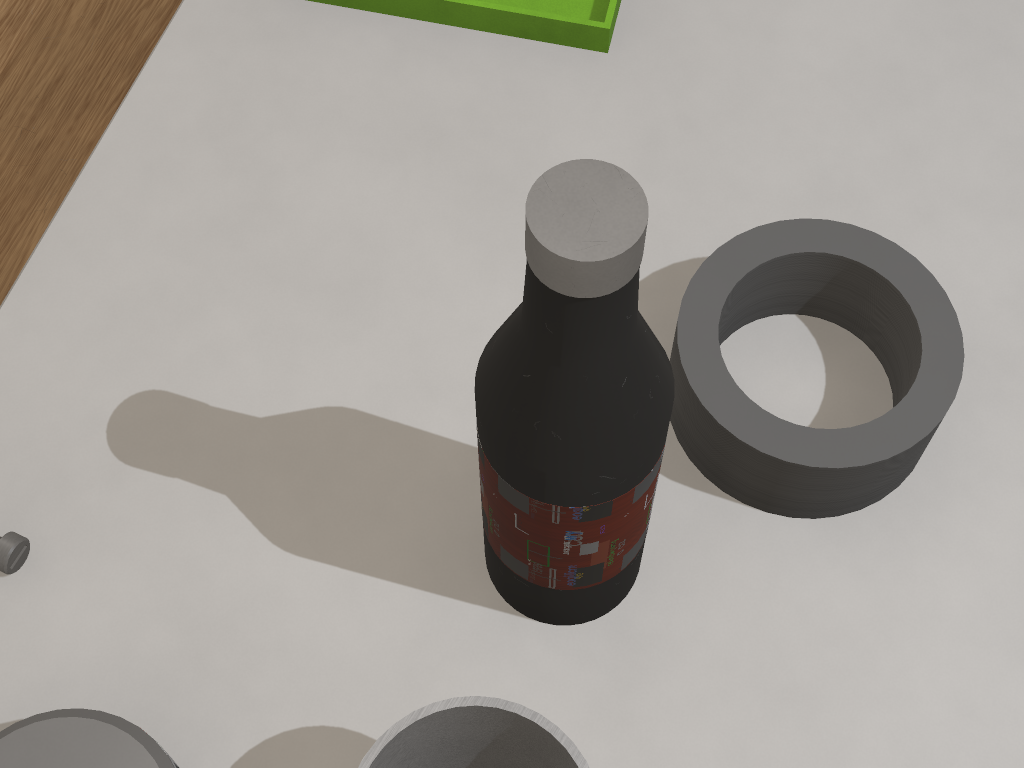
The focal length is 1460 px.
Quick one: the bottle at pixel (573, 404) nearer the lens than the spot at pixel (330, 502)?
Yes.

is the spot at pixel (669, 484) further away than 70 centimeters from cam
No.

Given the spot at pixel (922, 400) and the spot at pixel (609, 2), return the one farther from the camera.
The spot at pixel (609, 2).

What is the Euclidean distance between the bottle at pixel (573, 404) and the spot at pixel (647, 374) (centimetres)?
Around 2.4 centimeters.

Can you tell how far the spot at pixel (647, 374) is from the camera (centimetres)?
Around 41.3 centimeters.

